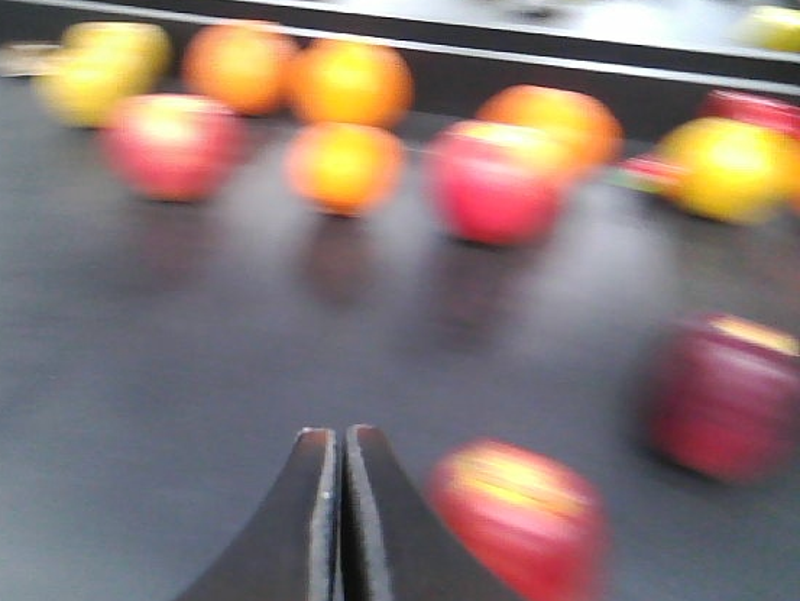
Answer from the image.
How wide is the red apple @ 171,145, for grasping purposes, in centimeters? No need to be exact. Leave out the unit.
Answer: 9
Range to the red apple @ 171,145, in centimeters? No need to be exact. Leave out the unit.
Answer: 60
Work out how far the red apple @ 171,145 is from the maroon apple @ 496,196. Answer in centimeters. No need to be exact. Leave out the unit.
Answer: 27
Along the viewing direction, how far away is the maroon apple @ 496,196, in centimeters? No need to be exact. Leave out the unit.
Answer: 55
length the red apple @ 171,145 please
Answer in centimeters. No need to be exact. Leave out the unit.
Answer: 14
